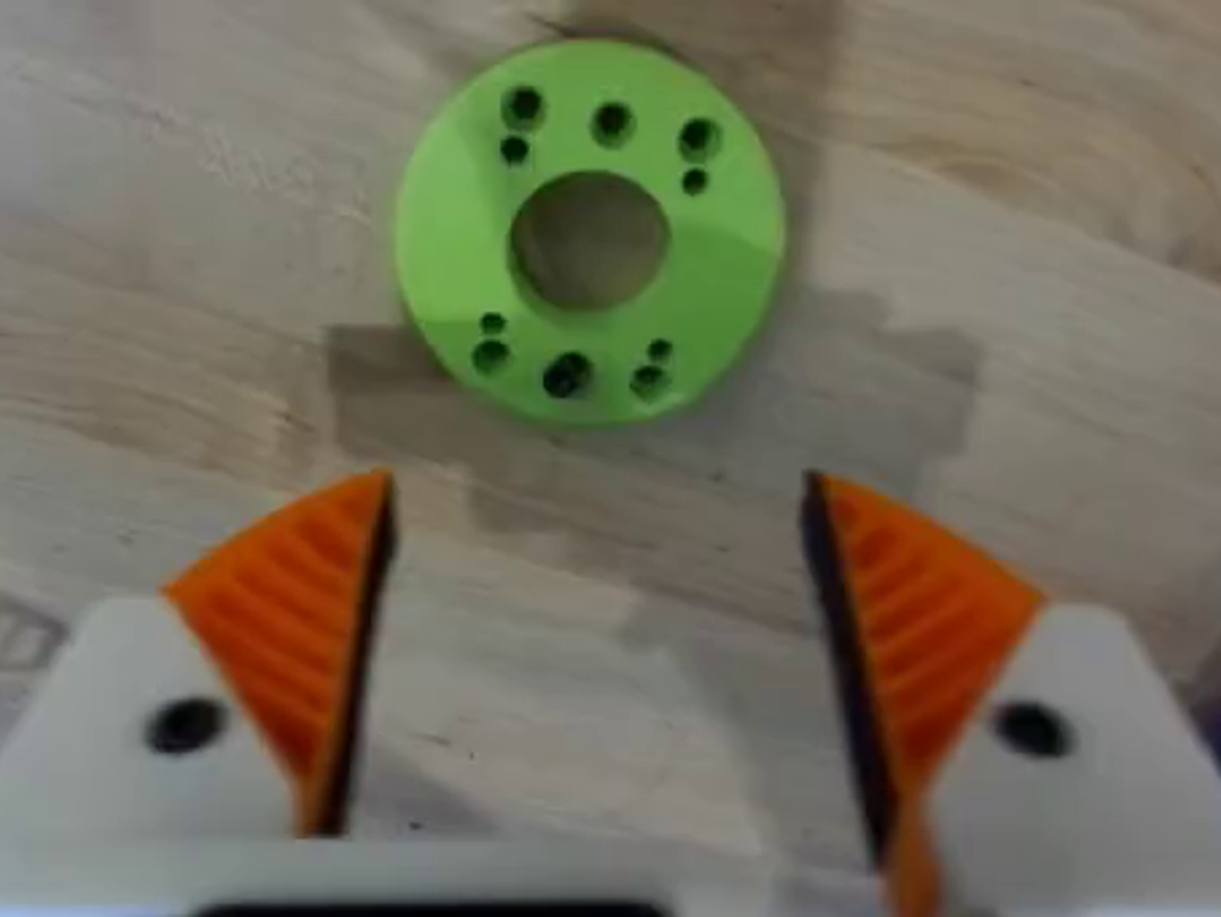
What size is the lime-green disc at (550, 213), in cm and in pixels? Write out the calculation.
Physical size ≈ 8.7 cm
Endpoints: (417, 147), (761, 319)
Size in the image = √((761 - 417)² + (319 - 147)²) = 385 px
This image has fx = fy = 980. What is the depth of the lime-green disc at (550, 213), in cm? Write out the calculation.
Distance from the camera = focal length × physical size / size in the image = 980 × 8.7 / 385 = 22.1 cm
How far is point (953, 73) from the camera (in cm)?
22.7
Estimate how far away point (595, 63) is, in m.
0.205
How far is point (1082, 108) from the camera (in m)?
0.232
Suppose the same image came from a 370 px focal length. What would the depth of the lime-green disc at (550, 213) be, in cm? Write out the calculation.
Distance from the camera = focal length × physical size / size in the image = 370 × 8.7 / 385 = 8.4 cm
